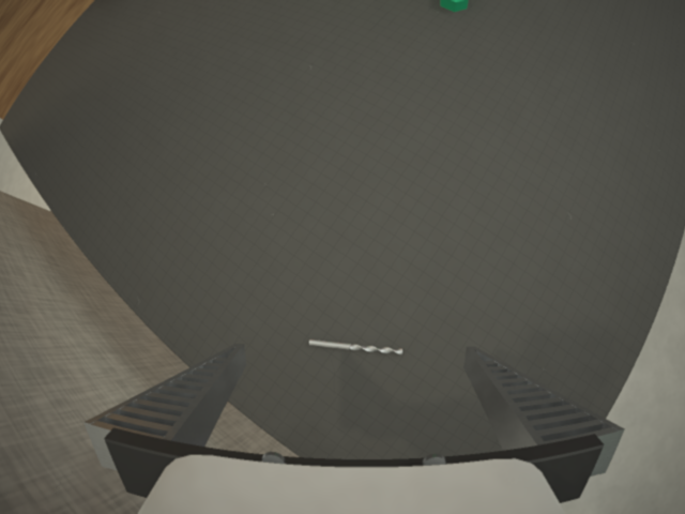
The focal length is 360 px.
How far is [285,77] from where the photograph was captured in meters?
0.29

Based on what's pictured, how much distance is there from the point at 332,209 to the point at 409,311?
89 mm

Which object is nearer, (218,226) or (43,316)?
(218,226)

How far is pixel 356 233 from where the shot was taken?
0.828 feet

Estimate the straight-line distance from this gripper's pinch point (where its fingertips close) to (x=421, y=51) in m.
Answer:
0.26

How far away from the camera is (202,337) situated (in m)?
0.25

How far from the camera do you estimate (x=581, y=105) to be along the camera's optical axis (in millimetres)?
248

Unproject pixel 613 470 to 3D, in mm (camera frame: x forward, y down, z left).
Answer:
(695, 605, -757)

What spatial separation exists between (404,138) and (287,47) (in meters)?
0.14

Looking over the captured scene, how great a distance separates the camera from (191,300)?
26.0 cm

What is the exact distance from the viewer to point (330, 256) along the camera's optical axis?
0.25 metres

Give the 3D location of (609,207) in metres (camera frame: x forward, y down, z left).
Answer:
(0.230, -0.039, -0.209)

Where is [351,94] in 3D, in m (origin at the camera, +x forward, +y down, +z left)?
(0.274, -0.131, -0.007)

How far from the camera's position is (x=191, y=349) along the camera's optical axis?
253 millimetres

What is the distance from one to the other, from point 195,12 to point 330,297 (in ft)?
1.15

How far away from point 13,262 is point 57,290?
0.231ft

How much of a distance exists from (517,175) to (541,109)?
2.72 inches

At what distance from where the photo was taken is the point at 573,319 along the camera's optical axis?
0.724 feet

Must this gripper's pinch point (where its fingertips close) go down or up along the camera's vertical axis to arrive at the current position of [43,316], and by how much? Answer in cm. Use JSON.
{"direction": "down", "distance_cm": 2.2}

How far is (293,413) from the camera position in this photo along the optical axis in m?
0.23

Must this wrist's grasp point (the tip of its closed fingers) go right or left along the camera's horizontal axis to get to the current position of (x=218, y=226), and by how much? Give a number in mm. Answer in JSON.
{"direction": "left", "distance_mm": 100}

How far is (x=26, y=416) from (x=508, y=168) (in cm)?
40.5
